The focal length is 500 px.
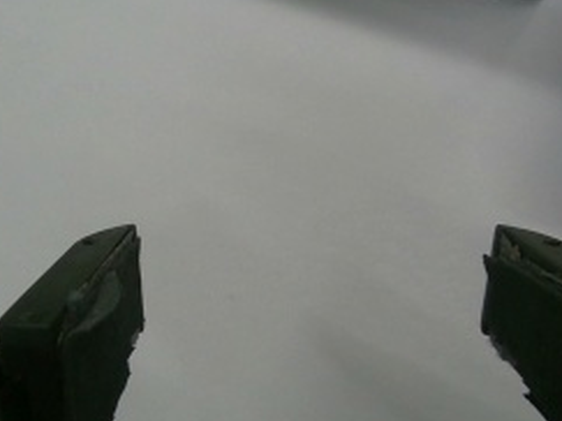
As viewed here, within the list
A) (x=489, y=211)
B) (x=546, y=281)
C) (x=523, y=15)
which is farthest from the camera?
(x=523, y=15)

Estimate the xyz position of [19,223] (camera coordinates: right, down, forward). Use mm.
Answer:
(-95, 5, 179)

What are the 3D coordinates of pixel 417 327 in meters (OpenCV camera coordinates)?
(0.041, 0.035, 0.151)

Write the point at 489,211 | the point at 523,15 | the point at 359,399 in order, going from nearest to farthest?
the point at 359,399 → the point at 489,211 → the point at 523,15

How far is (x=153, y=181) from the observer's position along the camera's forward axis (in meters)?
0.183

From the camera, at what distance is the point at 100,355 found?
0.074 metres

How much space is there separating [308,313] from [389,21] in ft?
0.423

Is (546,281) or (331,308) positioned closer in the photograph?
(546,281)

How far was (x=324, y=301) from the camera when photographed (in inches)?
6.17

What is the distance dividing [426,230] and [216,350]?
0.078 meters

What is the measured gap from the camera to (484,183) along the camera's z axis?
17.2 centimetres

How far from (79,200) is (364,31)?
0.132 m

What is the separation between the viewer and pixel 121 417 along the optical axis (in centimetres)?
14.4

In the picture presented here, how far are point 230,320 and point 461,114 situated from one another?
0.366 feet

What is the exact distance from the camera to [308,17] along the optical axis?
21.8cm

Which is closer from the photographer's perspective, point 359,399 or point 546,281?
point 546,281

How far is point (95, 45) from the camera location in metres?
0.220

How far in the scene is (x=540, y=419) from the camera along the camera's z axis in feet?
0.446

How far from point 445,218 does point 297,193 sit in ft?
0.165

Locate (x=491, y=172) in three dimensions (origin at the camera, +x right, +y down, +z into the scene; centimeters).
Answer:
(7.2, -1.3, 17.4)

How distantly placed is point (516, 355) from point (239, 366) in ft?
0.276

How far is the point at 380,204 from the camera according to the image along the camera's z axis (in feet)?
0.563

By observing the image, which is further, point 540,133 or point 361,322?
point 540,133
